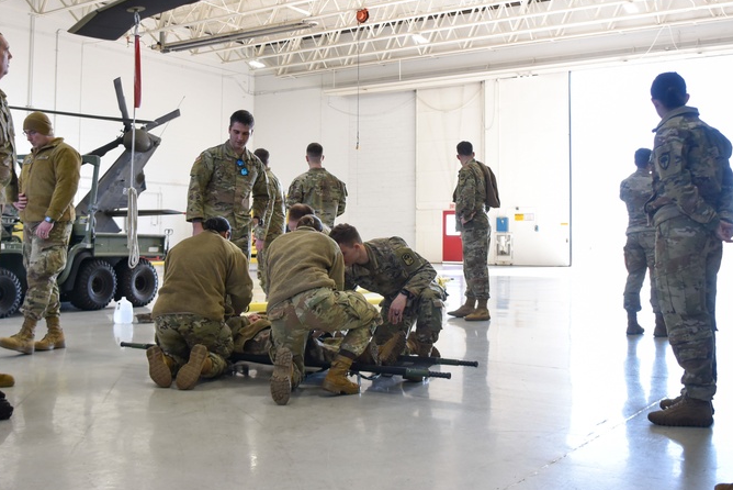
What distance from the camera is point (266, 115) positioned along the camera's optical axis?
2319cm

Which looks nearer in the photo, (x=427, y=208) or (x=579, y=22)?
(x=579, y=22)

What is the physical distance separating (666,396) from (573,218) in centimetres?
1584

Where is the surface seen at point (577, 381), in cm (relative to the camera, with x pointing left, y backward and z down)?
(-115, -431, 75)

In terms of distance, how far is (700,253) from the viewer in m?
3.41

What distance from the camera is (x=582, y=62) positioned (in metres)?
18.4

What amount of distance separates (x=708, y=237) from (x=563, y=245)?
16241mm

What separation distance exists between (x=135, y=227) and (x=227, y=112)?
56.6 ft

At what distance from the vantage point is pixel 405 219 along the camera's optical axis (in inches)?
840

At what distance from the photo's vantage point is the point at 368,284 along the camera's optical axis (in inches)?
169

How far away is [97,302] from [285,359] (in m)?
4.80

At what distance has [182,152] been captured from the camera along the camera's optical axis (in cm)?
2010

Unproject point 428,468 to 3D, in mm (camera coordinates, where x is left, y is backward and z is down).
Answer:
(-209, -2669, 764)

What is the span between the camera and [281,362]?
3714 millimetres

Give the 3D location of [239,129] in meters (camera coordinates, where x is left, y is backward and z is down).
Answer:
(0.90, -5.29, -0.82)

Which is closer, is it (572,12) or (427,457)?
(427,457)

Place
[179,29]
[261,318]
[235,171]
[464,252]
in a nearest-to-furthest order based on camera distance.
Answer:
[261,318], [235,171], [464,252], [179,29]

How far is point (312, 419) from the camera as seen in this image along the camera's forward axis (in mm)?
3338

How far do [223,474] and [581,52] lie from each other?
1796cm

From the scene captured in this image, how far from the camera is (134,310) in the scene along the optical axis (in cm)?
803

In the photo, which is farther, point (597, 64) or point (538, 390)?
point (597, 64)

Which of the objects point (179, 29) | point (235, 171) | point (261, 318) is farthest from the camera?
point (179, 29)

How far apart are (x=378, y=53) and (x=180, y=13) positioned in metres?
5.37
